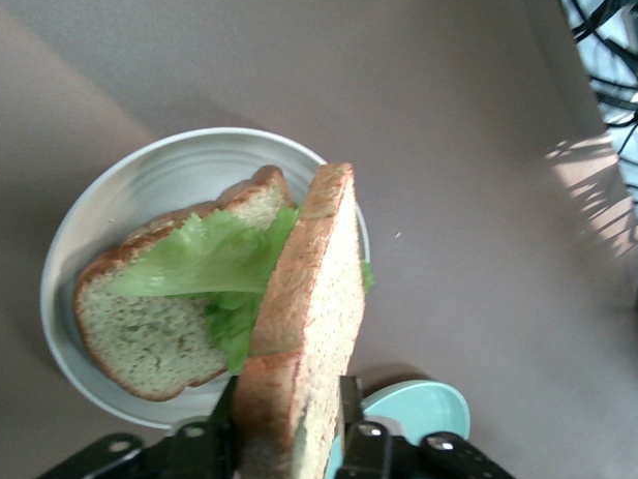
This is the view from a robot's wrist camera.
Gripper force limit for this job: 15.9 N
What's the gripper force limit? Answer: 15.9 N
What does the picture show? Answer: A black gripper holds a slice of bread above a plate with another slice of bread and some lettuce.
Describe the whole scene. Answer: A pale round plate sits on a grey surface, with a slice of bread and green lettuce on it. A black gripper at the bottom holds a second slice of bread upright, next to a light turquoise round object. Dark cables are visible in the top right corner.
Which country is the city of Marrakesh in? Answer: Marrakesh is in Morocco.
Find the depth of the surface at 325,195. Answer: Looks like 171 millimeters.
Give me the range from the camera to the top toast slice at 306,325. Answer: Estimated at 135 millimeters.
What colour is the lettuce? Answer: The lettuce is bright green.
